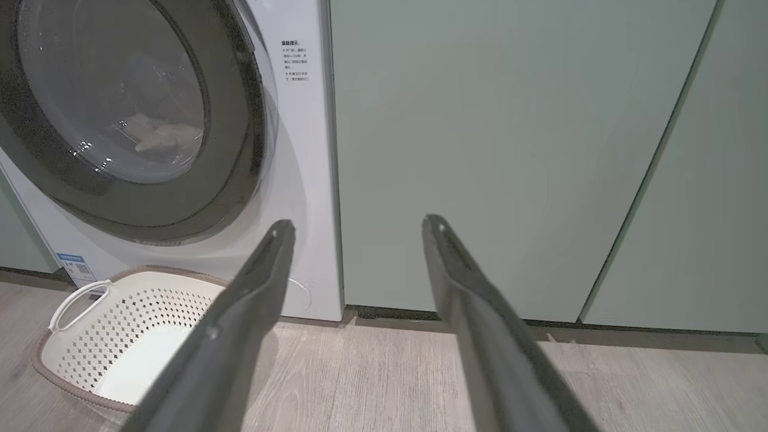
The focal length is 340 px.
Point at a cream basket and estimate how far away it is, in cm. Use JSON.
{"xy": [103, 352], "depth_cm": 56.5}
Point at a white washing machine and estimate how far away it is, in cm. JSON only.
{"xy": [134, 49], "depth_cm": 44.0}
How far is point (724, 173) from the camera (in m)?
0.411
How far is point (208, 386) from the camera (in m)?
0.056
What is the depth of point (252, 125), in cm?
40.0
